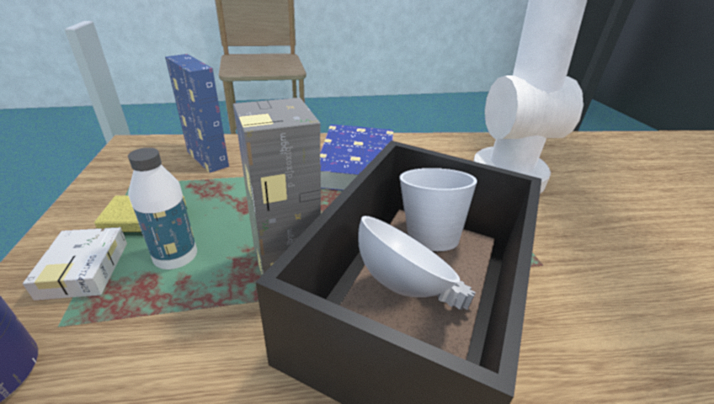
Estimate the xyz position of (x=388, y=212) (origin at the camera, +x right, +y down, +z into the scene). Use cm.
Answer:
(4.9, 1.6, 57.6)

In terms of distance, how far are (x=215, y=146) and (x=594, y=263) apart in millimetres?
611

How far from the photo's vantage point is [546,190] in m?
0.662

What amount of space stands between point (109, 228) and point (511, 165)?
61.1 centimetres

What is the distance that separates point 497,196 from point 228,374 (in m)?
0.374

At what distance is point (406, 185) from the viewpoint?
433 millimetres

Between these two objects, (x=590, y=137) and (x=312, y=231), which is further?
(x=590, y=137)

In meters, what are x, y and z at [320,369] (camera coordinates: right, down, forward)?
(-0.032, 0.147, 0.325)

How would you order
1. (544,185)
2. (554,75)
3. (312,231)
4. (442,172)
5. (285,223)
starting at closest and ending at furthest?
(312,231)
(285,223)
(442,172)
(554,75)
(544,185)

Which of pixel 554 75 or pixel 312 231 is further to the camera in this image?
pixel 554 75

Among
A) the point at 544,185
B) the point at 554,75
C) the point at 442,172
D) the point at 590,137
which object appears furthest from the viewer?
the point at 590,137

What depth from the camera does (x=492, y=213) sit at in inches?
19.61

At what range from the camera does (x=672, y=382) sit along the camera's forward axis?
37.6 cm

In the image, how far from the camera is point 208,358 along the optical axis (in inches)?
14.55

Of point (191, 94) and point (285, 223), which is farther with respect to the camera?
point (191, 94)

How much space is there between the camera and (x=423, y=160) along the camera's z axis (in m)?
0.503

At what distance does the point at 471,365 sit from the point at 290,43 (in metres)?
2.243

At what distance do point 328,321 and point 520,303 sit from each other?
152 mm

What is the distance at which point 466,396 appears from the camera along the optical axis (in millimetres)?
254

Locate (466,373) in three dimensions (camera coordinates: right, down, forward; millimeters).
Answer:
(72, 113, 244)

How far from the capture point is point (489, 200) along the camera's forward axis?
49.1cm

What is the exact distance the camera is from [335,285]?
451 millimetres

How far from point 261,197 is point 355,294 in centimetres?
14.7
